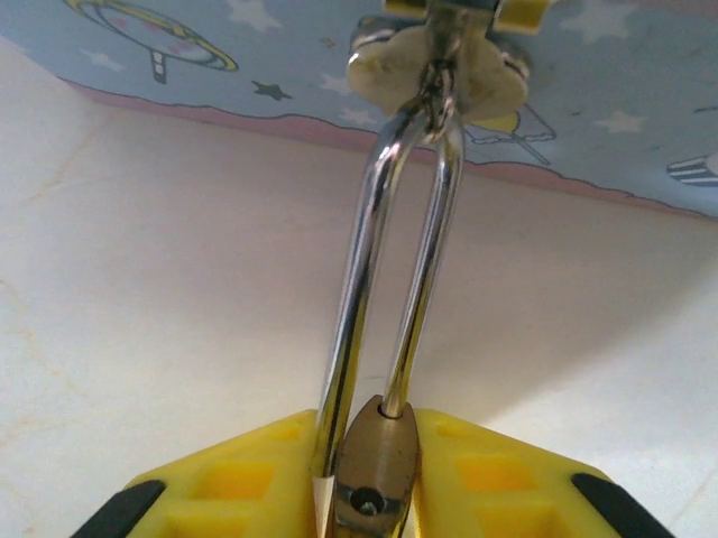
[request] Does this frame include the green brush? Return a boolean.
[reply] False
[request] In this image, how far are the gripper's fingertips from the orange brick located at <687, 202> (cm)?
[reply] No orange brick in this image.
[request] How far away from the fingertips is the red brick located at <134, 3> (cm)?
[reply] No red brick in this image.
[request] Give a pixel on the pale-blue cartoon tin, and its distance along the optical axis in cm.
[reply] <224, 45>, 6.1 cm
